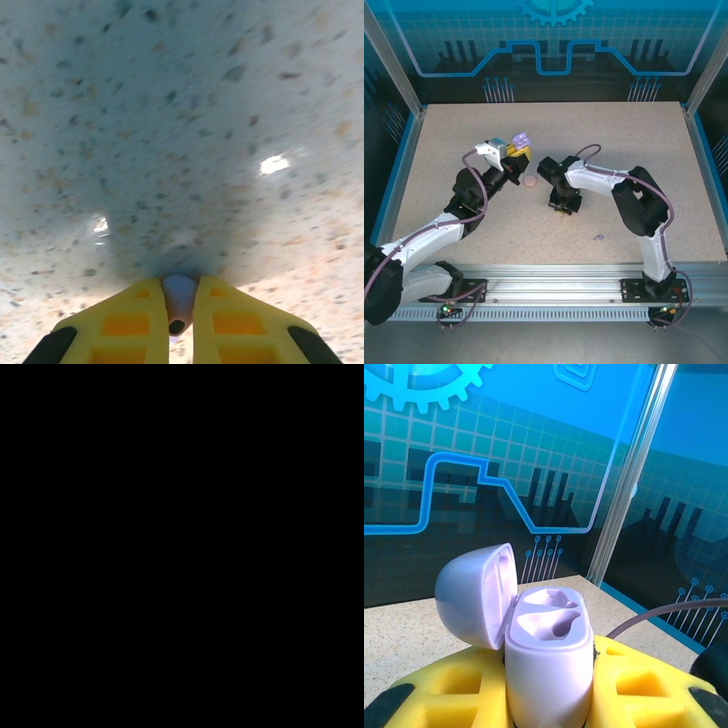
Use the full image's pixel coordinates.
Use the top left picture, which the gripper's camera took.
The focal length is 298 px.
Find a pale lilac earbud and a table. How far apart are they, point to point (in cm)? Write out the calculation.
Pale lilac earbud: at (177, 299), depth ≈ 8.4 cm
Table: at (175, 114), depth ≈ 6.9 cm
Offset in the image plane ≈ 4.9 cm
Depth offset = 8.4 - 6.9 = 1.5 cm
Total distance = √(offset in the image plane² + depth offset²) = √(4.9² + 1.5²) = 5.1 cm
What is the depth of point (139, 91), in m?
0.067
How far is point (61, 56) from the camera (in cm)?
6.3
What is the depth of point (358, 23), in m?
0.060
